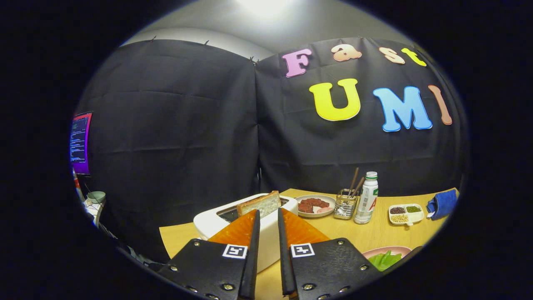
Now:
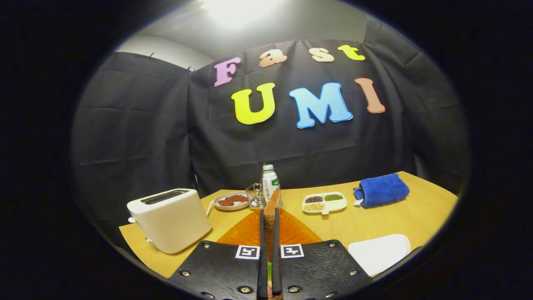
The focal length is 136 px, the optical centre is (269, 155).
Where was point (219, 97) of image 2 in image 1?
[293, 88]
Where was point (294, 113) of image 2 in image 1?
[379, 114]
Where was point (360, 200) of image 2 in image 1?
[432, 213]
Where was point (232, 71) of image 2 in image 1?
[305, 62]
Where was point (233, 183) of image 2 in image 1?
[306, 184]
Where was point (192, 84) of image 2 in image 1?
[259, 73]
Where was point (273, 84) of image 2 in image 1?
[355, 80]
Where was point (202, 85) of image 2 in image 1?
[271, 75]
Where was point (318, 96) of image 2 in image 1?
[402, 99]
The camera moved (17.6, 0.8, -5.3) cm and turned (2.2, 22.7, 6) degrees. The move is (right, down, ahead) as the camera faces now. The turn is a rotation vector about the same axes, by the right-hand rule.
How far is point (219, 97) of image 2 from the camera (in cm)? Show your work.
In image 1: (293, 88)
Lens distortion: too large to triangulate
Depth: about 94.3 cm
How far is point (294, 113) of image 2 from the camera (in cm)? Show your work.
In image 1: (379, 114)
Lens distortion: too large to triangulate
Depth: about 78.3 cm
